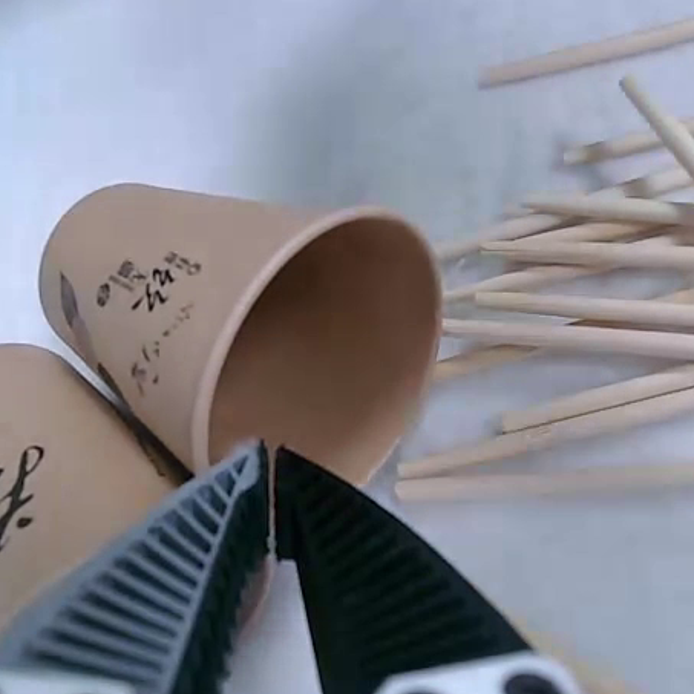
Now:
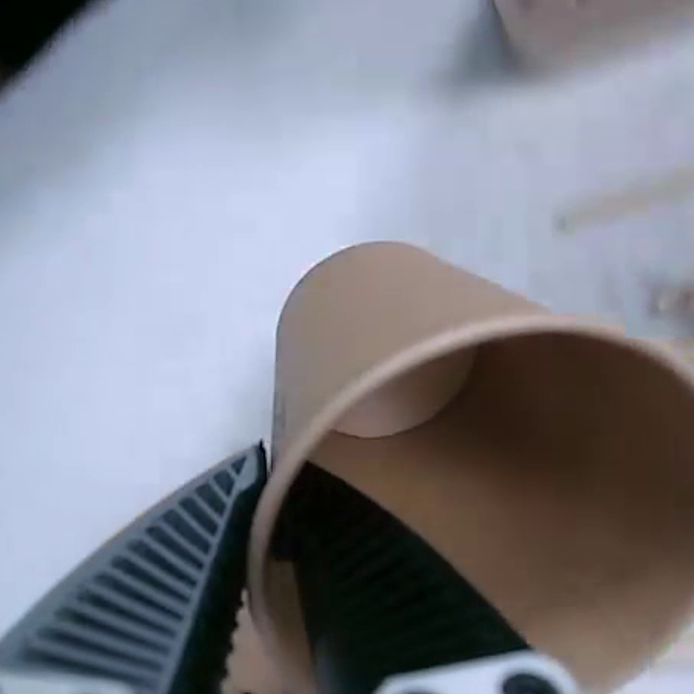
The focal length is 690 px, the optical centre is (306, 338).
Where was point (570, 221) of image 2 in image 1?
[491, 78]
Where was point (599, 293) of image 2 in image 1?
[509, 148]
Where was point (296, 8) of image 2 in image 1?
out of view
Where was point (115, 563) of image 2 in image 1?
on the gripper
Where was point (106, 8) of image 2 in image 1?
out of view
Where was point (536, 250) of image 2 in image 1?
[453, 105]
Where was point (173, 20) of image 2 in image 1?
out of view
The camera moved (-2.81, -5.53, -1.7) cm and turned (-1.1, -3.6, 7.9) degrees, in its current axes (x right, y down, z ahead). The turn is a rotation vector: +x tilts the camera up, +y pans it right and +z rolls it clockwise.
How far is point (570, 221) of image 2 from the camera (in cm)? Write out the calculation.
Same point in image 1: (491, 78)
Lens distortion: small
Without the rotation = (491, 78) rotated by (1.1, 3.6, -7.9) degrees = (500, 31)
Disparity in y = 31 - 221 = -190 px
Pixels from centre = 31 - 338 = -307 px
Depth = (focal length * move down - pixels from centre * move ahead) / disparity = (690 * (-5.53) - (-307) * (-1.7)) / (-190) = (-3815.7 - 521.9) / (-190) = -4337.6 / (-190) = 22.8 cm
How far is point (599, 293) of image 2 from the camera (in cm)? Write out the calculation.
Same point in image 1: (509, 148)
Lens distortion: small
Without the rotation = (509, 148) rotated by (1.1, 3.6, -7.9) degrees = (528, 100)
Disparity in y = 100 - 293 = -193 px
Pixels from centre = 100 - 338 = -238 px
Depth = (focal length * move down - pixels from centre * move ahead) / disparity = (690 * (-5.53) - (-238) * (-1.7)) / (-193) = (-3815.7 - 404.6) / (-193) = -4220.3 / (-193) = 21.9 cm
